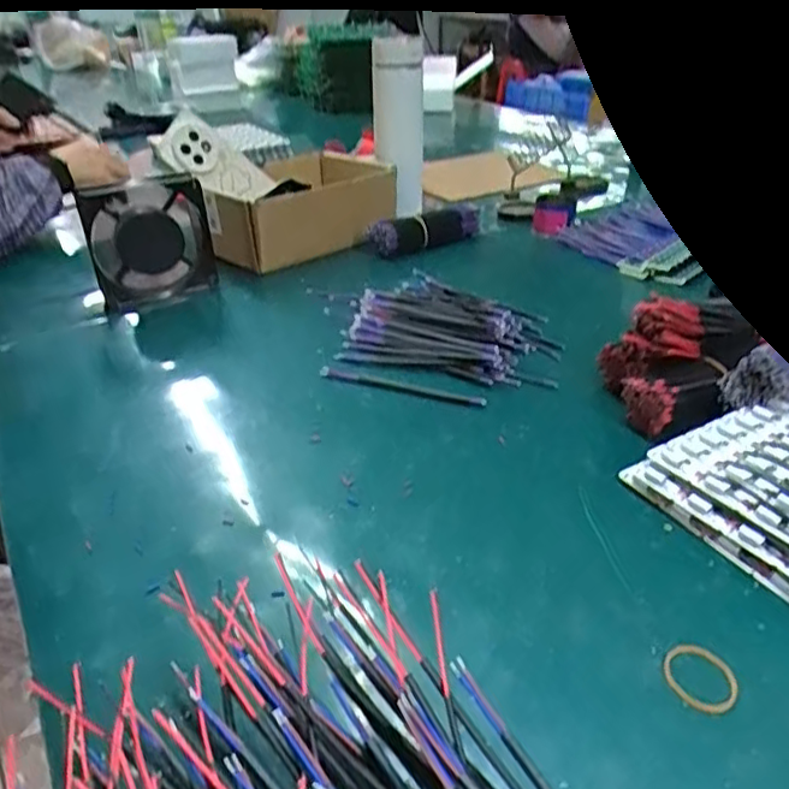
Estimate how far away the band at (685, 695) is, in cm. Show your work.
Edge pixels: (664, 679), (737, 679)
Physical span ~ 3.6 cm
Apparent span = 737 - 664 = 73 px
Focal length ~ 700 px
Depth = focal length * physical span / apparent span = 700 * 3.6 / 73 = 34.5 cm
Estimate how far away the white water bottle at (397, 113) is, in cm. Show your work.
Edge pixels: (397, 32), (397, 217)
Physical span ~ 24.5 cm
Apparent span = 217 - 32 = 185 px
Depth = focal length * physical span / apparent span = 700 * 24.5 / 185 = 92.7 cm
